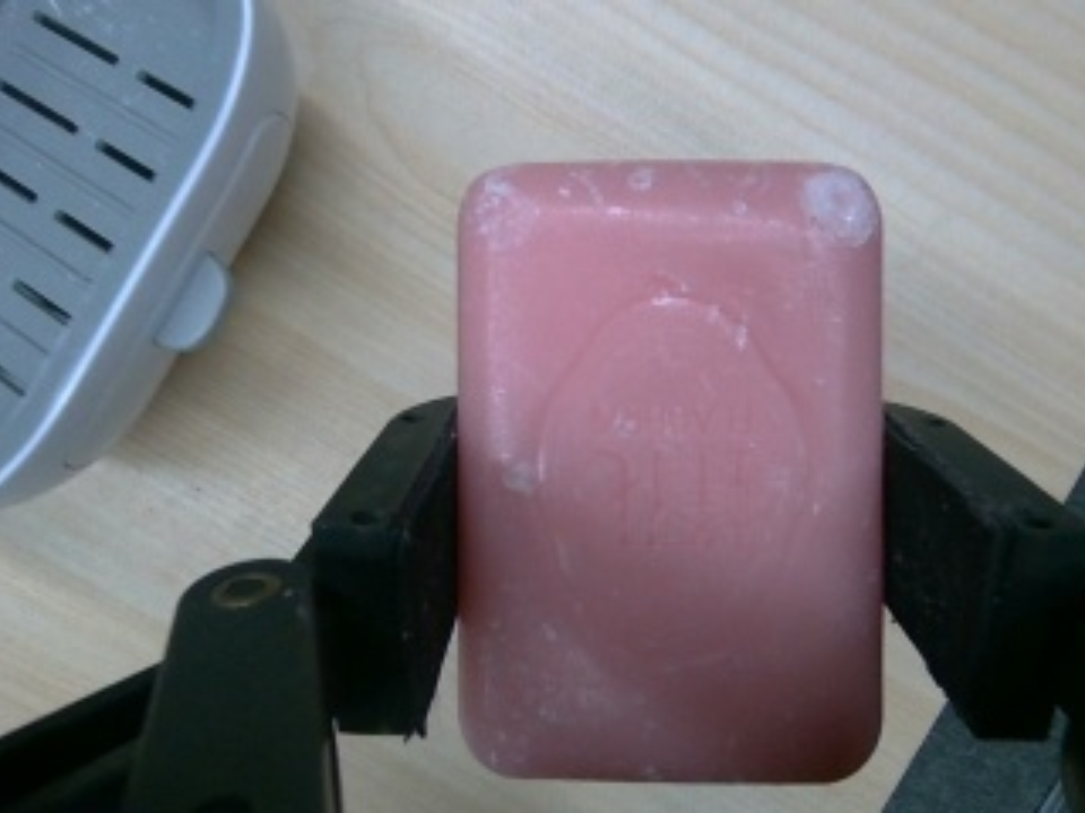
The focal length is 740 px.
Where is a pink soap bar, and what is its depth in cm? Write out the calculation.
Location: (673, 279)
Edge pixels: (462, 472), (879, 472)
Span in the image = 879 - 462 = 417 px
Actual span: about 4.8 cm
Depth = focal length * actual span / span in the image = 740 * 4.8 / 417 = 8.5 cm
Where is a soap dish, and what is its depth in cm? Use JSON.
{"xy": [93, 113], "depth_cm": 15.3}
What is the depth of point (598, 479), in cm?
8.3
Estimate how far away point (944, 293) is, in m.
0.191
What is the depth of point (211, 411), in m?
0.186
